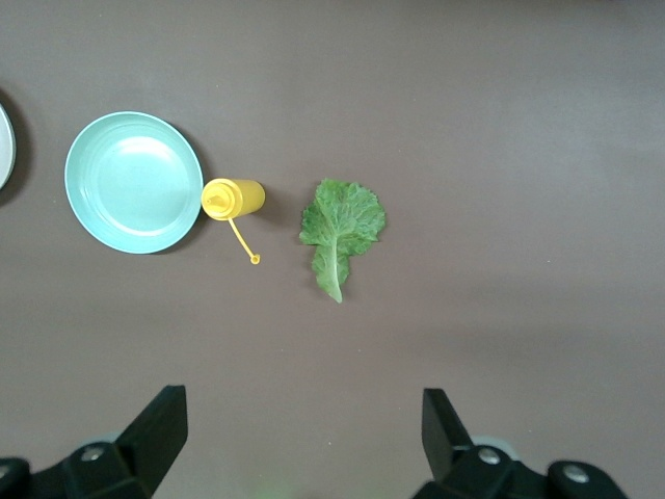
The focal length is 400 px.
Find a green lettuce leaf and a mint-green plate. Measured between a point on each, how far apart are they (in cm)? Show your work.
Green lettuce leaf: at (345, 217), depth ~ 57.7 cm
Mint-green plate: at (132, 171), depth ~ 58.0 cm
Difference across the image ~ 31.7 cm
Depth difference = 58.0 - 57.7 = 0.3 cm
Total distance = sqrt(difference across the image**2 + depth difference**2) = sqrt(31.7**2 + 0.3**2) = 31.7 cm
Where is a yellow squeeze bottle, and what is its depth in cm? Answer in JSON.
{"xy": [227, 198], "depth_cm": 43.9}
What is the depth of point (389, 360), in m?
0.632
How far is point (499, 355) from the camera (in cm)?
62.5
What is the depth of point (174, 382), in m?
0.647
